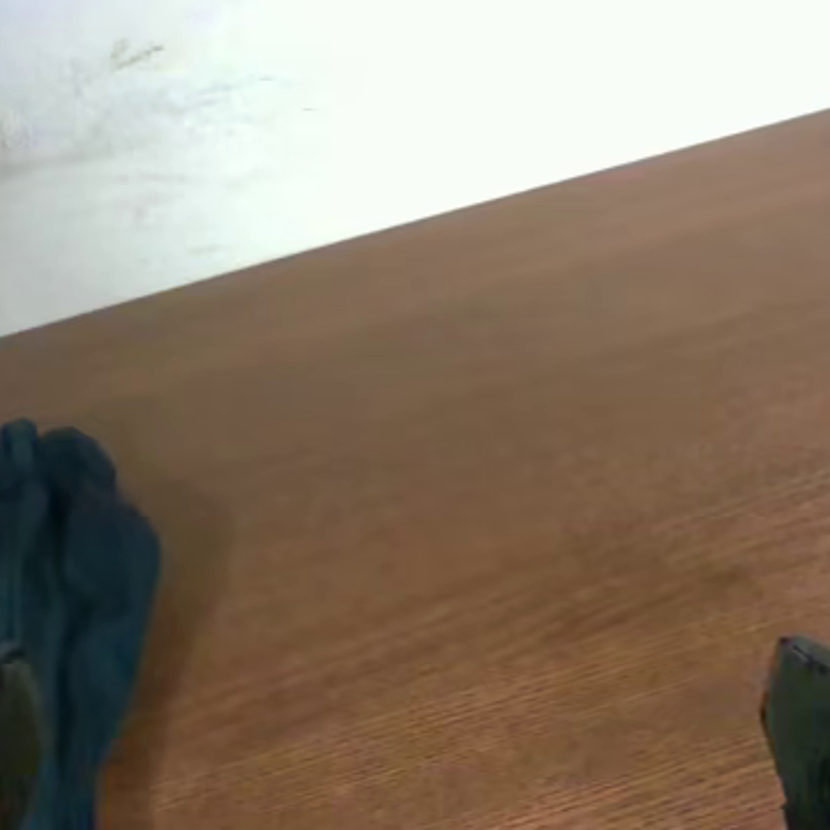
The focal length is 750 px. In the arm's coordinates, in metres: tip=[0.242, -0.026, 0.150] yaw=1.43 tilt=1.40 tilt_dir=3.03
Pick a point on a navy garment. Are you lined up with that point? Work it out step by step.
Navy garment: at (70, 545)
Spot straight below the gripper: below the picture
Offset right in the picture ≈ -0.174 m
Offset up in the picture ≈ 0.172 m
Picture right, in the arm's axes = (cos(yaw), sin(yaw)) = (cos(1.43), sin(1.43)) = (0.140, 0.990)
Picture up, in the arm's axes = (-sin(yaw), cos(yaw)) = (-0.990, 0.140)
Move = offset right × picture right + offset up × picture up = -0.174 × (0.140, 0.990) + 0.172 × (-0.990, 0.140) = (-0.195, -0.148) m
New position = tip + move = (0.242, -0.026) + (-0.195, -0.148) = (0.047, -0.174) m
Distance to move = √((-0.195)² + (-0.148)²) = 0.245 m
Lined up (within 0.02 m)? 0.245 ≥ 0.02, so no
